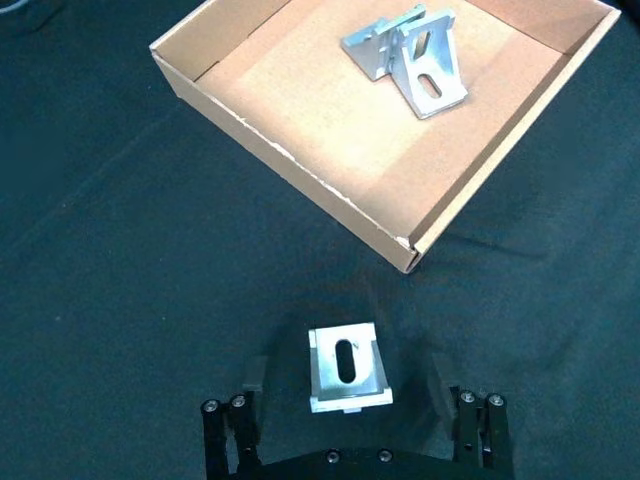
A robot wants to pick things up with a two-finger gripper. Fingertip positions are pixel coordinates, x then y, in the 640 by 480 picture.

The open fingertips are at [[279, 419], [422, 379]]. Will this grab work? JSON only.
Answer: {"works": true}

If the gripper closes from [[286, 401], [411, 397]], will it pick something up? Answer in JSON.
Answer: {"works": true}

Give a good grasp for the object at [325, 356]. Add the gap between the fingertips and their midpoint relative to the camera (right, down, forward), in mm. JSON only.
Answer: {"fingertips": [[291, 391], [402, 369]], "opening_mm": 56, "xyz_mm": [14, 69, 195]}

